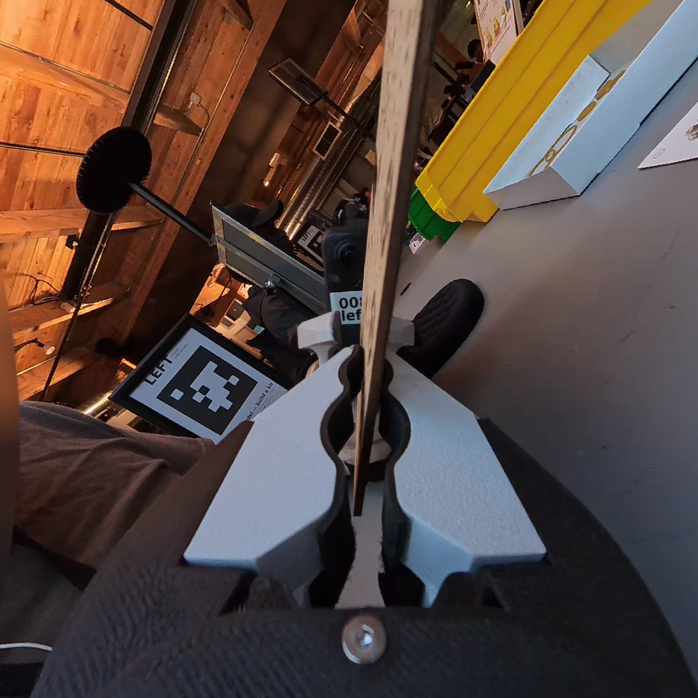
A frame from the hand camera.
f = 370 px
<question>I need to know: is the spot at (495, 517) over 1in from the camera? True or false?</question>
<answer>True.</answer>
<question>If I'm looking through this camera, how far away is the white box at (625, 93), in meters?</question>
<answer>0.265m.</answer>
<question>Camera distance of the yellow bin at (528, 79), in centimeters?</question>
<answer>42.8cm.</answer>
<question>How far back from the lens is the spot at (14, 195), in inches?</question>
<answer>136.9in.</answer>
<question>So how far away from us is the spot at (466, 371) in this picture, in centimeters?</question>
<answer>27.0cm.</answer>
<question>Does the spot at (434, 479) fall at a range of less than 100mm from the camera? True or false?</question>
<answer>True.</answer>
